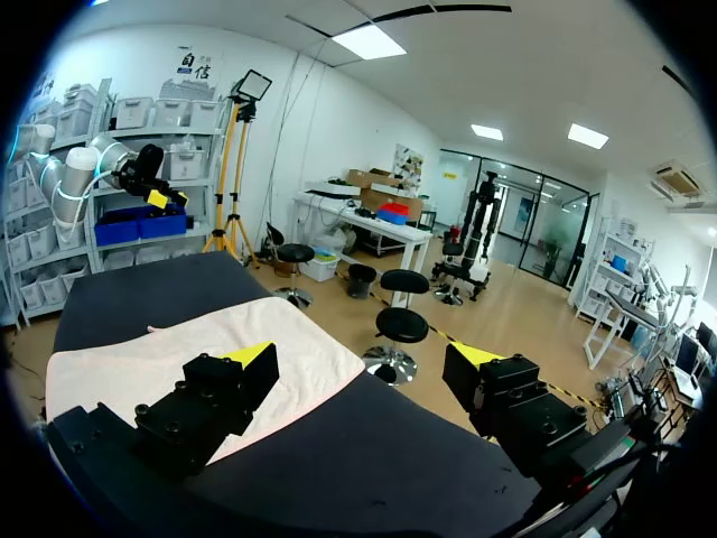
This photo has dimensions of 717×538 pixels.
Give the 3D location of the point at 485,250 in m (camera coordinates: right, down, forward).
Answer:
(1.505, -0.189, 2.646)

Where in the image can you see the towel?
(158, 359)

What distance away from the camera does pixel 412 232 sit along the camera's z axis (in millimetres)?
1938

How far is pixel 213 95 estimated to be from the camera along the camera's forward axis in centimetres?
134.3

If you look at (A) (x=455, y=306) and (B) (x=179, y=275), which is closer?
(B) (x=179, y=275)

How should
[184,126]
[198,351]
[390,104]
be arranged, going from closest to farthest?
[198,351]
[184,126]
[390,104]

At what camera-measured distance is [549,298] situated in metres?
3.006

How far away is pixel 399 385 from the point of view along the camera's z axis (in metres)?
1.282

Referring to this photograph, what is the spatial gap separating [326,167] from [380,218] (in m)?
1.211

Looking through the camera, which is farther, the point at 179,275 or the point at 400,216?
the point at 400,216

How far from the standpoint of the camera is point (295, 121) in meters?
2.210

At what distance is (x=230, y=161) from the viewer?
1.800 meters

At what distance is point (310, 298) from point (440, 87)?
2.917 m

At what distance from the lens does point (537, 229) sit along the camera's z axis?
3647mm

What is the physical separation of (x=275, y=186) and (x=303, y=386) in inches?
96.55

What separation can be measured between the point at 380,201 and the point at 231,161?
1876 mm

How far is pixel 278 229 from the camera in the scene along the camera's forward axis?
8.513ft

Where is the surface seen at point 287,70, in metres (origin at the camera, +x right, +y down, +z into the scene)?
(-0.831, -2.125, 1.808)
